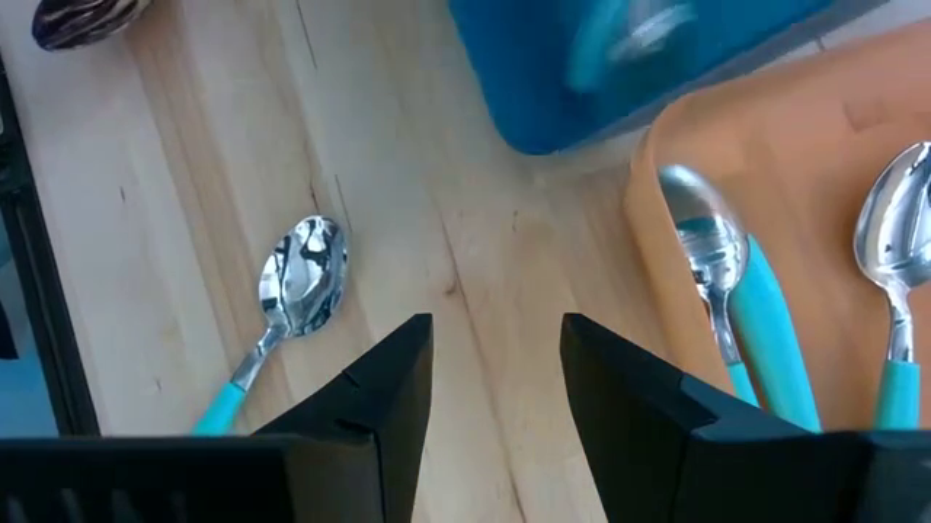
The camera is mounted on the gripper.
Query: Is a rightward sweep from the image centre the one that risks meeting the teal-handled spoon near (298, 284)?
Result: no
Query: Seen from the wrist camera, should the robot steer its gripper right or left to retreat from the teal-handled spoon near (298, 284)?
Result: right
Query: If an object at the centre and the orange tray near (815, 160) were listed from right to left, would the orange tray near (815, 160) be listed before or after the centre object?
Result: before
